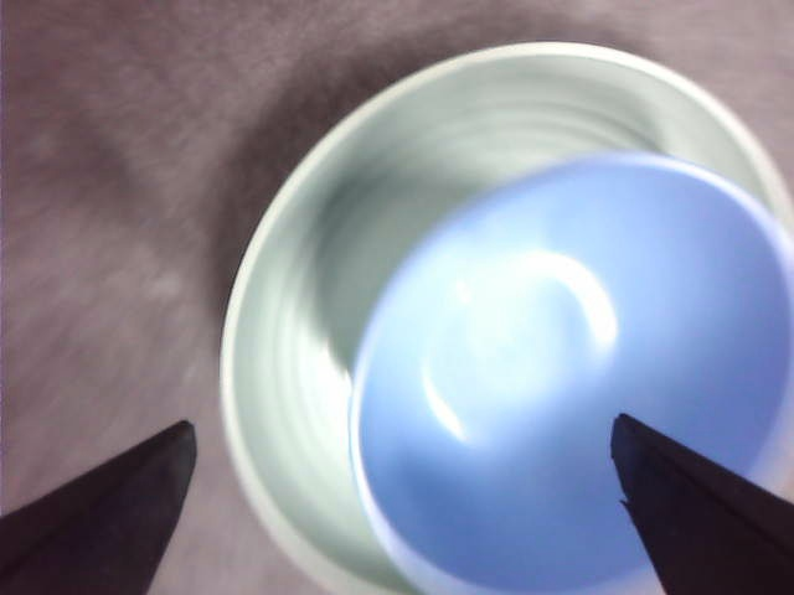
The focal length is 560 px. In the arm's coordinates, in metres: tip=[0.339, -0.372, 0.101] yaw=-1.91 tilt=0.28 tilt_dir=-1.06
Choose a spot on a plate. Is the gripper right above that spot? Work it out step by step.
Plate: pixel (310, 322)
Spot straight below the gripper: (382, 376)
Error right in the image ~ -0.020 m
Error up in the image ~ 0.012 m
Image right, in the arm's axes = (cos(yaw), sin(yaw)) = (cos(-1.91), sin(-1.91)) = (-0.333, -0.943)
Image up, in the arm's axes = (-sin(yaw), cos(yaw)) = (0.943, -0.333)
Move = error right * image right + error up * image up = -0.020 * (-0.333, -0.943) + 0.012 * (0.943, -0.333) = (0.018, 0.015) m
Goal = tip + move = (0.339, -0.372) + (0.018, 0.015) = (0.357, -0.357) m
Distance to move = sqrt(0.018**2 + 0.015**2) = 0.023 m
Lined up (within 0.02 m)? 0.023 >= 0.02, so no
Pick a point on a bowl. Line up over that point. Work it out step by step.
Bowl: pixel (558, 397)
Spot straight below the gripper: (382, 376)
Error right in the image ~ 0.070 m
Error up in the image ~ -0.021 m
Image right, in the arm's axes = (cos(yaw), sin(yaw)) = (cos(-1.91), sin(-1.91)) = (-0.333, -0.943)
Image up, in the arm's axes = (-sin(yaw), cos(yaw)) = (0.943, -0.333)
Move = error right * image right + error up * image up = 0.070 * (-0.333, -0.943) + (-0.021) * (0.943, -0.333) = (-0.043, -0.059) m
Goal = tip + move = (0.339, -0.372) + (-0.043, -0.059) = (0.296, -0.431) m
Distance to move = sqrt((-0.043)**2 + (-0.059)**2) = 0.073 m
Lined up already (within 0.02 m)? 0.073 >= 0.02, so no
